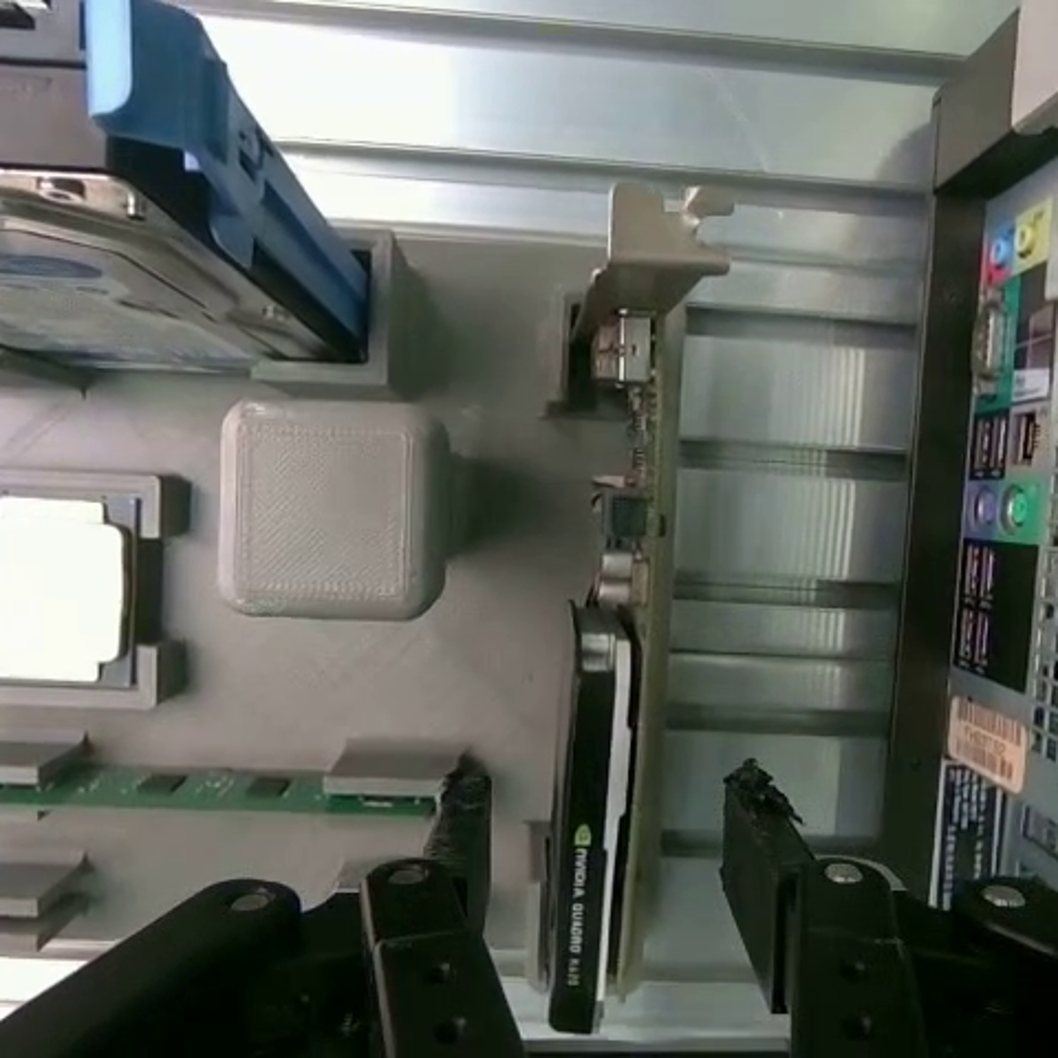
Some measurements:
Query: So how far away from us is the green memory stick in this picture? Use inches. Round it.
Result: 9
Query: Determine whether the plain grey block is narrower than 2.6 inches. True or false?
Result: true
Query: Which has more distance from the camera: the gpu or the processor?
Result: processor
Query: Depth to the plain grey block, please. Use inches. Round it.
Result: 4
